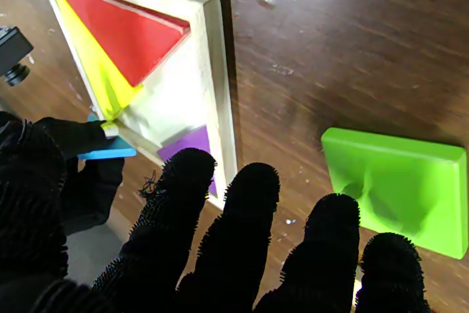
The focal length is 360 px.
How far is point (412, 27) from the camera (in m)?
0.106
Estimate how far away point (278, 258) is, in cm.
26.5
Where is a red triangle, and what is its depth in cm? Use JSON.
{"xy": [138, 33], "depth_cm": 20.4}
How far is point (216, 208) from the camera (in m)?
0.294
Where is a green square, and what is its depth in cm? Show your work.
Pixel: (400, 174)
Edge pixels: (332, 183), (467, 204)
Size in pixels = sqrt((467 - 332)**2 + (204 - 183)**2) = 137 px
Physical size ~ 5.0 cm
Distance = focal length * physical size / size in pixels = 360 * 5.0 / 137 = 13.1 cm
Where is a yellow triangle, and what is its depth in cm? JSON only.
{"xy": [114, 92], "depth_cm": 29.4}
